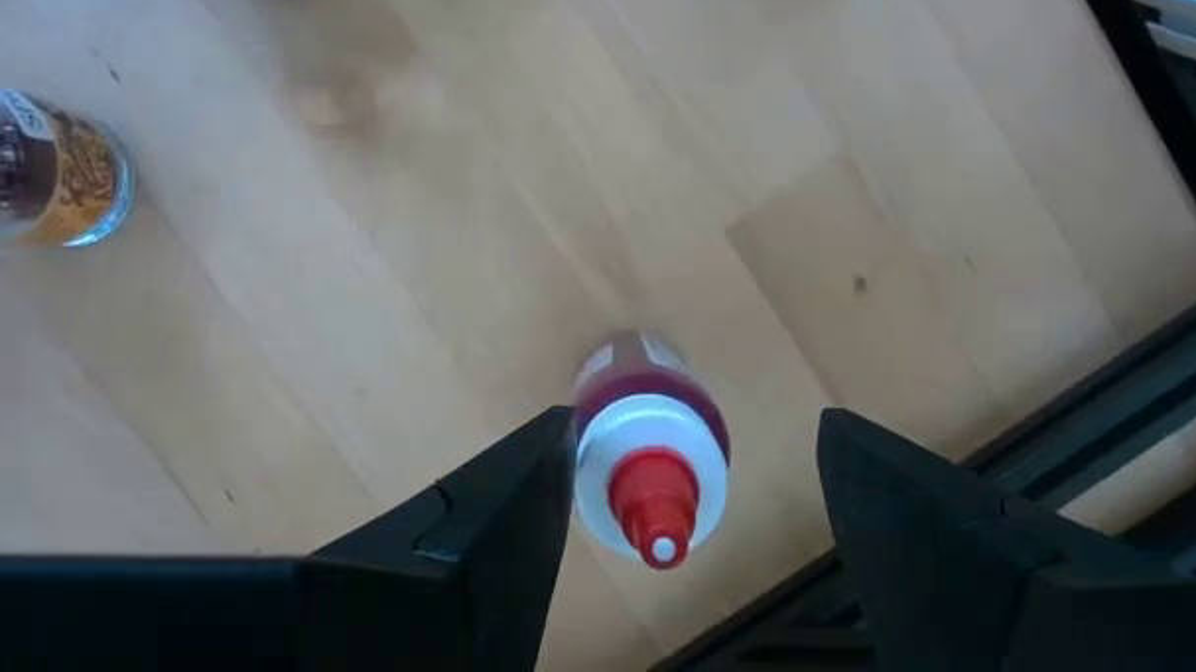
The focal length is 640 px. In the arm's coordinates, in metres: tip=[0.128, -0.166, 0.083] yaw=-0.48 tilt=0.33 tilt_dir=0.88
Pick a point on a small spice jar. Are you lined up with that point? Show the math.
Small spice jar: at (50, 166)
Where the gripper would land: (695, 434)
Error right in the image ≈ -0.157 m
Error up in the image ≈ 0.058 m
Image right, in the arm's axes = (cos(yaw), sin(yaw)) = (cos(-0.48), sin(-0.48)) = (0.887, -0.462)
Image up, in the arm's axes = (-sin(yaw), cos(yaw)) = (0.462, 0.887)
Move = error right * image right + error up * image up = -0.157 * (0.887, -0.462) + 0.058 * (0.462, 0.887) = (-0.112, 0.124) m
New position = tip + move = (0.128, -0.166) + (-0.112, 0.124) = (0.016, -0.042) m
Distance to move = sqrt((-0.112)^2 + 0.124^2) = 0.167 m
Lined up (within 0.02 m)? 0.167 >= 0.02, so no
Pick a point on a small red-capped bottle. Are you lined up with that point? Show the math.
Small red-capped bottle: at (649, 458)
Where the gripper would land: (695, 434)
Error right in the image ≈ -0.008 m
Error up in the image ≈ -0.003 m
Image right, in the arm's axes = (cos(yaw), sin(yaw)) = (cos(-0.48), sin(-0.48)) = (0.887, -0.462)
Image up, in the arm's axes = (-sin(yaw), cos(yaw)) = (0.462, 0.887)
Move = error right * image right + error up * image up = -0.008 * (0.887, -0.462) + (-0.003) * (0.462, 0.887) = (-0.008, 0.001) m
New position = tip + move = (0.128, -0.166) + (-0.008, 0.001) = (0.120, -0.165) m
Distance to move = sqrt((-0.008)^2 + 0.001^2) = 0.008 m
Lined up (within 0.02 m)? 0.008 < 0.02, so yes
